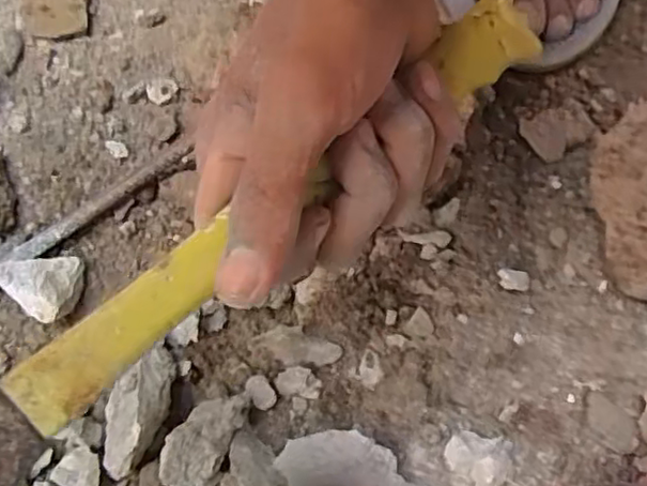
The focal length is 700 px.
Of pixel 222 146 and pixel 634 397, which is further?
pixel 634 397

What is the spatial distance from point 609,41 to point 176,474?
1.103ft

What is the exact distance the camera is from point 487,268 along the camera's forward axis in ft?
1.170

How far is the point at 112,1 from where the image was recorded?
395mm

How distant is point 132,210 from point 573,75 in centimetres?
25.6

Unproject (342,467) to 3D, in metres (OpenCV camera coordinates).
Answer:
(0.008, 0.101, 0.309)

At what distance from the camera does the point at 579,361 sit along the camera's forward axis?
0.352m

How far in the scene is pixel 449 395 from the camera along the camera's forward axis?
0.341 metres

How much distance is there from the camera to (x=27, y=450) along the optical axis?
0.193 metres

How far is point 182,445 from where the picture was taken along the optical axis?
302 mm

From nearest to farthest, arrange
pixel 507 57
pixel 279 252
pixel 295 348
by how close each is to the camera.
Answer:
pixel 279 252, pixel 507 57, pixel 295 348

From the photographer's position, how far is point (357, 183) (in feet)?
0.768

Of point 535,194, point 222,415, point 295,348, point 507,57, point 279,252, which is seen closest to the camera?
point 279,252

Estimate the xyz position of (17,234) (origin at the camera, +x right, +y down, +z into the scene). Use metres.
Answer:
(-0.159, -0.004, 0.354)

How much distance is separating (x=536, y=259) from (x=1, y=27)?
1.025 ft

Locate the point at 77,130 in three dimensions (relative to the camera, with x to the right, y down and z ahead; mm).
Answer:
(-133, -60, 372)

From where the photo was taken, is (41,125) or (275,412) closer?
(275,412)

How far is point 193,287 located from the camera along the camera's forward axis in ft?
0.727

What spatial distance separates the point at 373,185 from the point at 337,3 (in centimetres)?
5.7

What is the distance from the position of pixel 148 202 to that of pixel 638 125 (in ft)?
0.800

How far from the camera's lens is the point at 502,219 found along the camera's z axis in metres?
0.363

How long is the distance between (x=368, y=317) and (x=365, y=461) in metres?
0.075

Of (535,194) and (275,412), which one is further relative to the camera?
(535,194)
